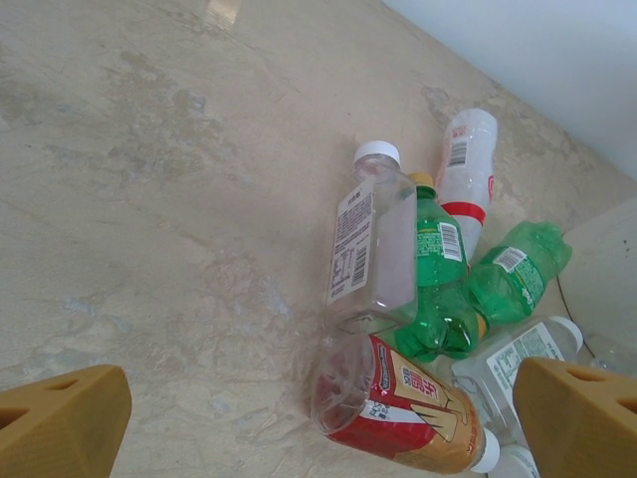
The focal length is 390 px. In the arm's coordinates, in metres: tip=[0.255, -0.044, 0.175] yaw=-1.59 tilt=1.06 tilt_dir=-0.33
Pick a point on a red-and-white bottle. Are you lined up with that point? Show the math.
Red-and-white bottle: at (465, 174)
Spot straight below the gripper: (179, 422)
Offset right in the image ≈ 0.225 m
Offset up in the image ≈ 0.226 m
Image right, in the arm's axes = (cos(yaw), sin(yaw)) = (cos(-1.59), sin(-1.59)) = (-0.019, -1.000)
Image up, in the arm's axes = (-sin(yaw), cos(yaw)) = (1.000, -0.019)
Move = offset right * image right + offset up * image up = 0.225 * (-0.019, -1.000) + 0.226 * (1.000, -0.019) = (0.222, -0.229) m
New position = tip + move = (0.255, -0.044) + (0.222, -0.229) = (0.477, -0.273) m
Length of the move = sqrt(0.222^2 + (-0.229)^2) = 0.319 m
Lined up (within 0.02 m)? 0.319 >= 0.02, so no
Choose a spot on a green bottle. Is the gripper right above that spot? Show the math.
Green bottle: at (510, 279)
Spot straight below the gripper: (179, 422)
Offset right in the image ≈ 0.248 m
Offset up in the image ≈ 0.119 m
Image right, in the arm's axes = (cos(yaw), sin(yaw)) = (cos(-1.59), sin(-1.59)) = (-0.019, -1.000)
Image up, in the arm's axes = (-sin(yaw), cos(yaw)) = (1.000, -0.019)
Move = offset right * image right + offset up * image up = 0.248 * (-0.019, -1.000) + 0.119 * (1.000, -0.019) = (0.114, -0.250) m
New position = tip + move = (0.255, -0.044) + (0.114, -0.250) = (0.369, -0.294) m
Length of the move = sqrt(0.114^2 + (-0.250)^2) = 0.275 m
Lined up (within 0.02 m)? 0.275 >= 0.02, so no
